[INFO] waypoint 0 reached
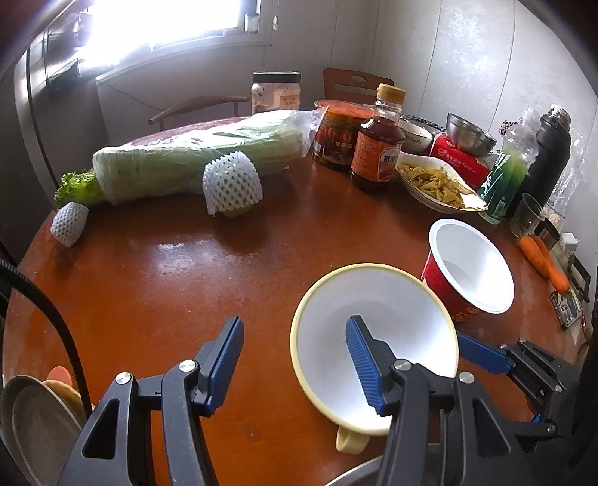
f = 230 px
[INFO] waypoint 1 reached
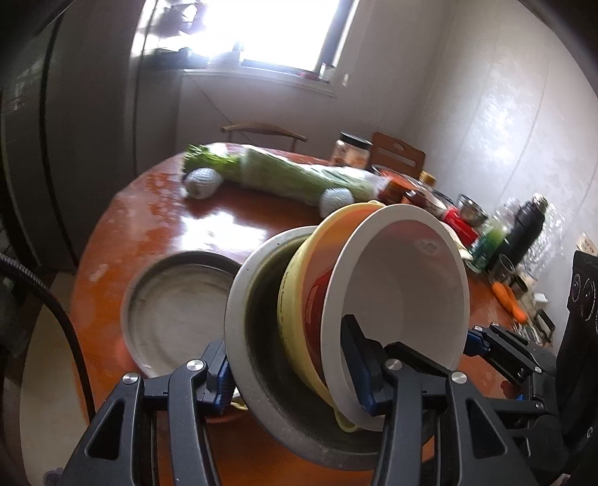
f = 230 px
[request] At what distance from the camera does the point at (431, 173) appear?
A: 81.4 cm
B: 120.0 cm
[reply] B
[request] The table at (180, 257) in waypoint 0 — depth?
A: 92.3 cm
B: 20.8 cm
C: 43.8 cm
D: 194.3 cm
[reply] B
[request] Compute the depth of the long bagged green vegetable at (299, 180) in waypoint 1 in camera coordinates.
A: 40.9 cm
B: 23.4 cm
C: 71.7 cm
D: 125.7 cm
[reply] A
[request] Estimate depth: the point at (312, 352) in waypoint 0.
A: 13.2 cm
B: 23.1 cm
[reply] A
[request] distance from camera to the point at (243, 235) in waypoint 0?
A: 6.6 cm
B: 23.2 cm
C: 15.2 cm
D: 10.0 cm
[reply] B
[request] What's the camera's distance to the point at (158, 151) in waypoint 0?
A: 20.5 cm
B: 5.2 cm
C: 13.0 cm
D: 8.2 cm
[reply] A
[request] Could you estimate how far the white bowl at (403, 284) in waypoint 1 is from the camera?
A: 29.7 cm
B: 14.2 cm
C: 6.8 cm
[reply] B
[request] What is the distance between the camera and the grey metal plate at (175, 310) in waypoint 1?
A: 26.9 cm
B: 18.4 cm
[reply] B
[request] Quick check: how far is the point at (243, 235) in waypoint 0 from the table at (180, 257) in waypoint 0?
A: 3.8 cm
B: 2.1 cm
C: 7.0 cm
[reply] C
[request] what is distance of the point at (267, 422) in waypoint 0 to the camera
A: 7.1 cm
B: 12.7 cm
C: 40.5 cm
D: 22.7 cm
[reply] B
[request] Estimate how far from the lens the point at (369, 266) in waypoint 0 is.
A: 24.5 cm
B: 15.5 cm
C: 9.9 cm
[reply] B
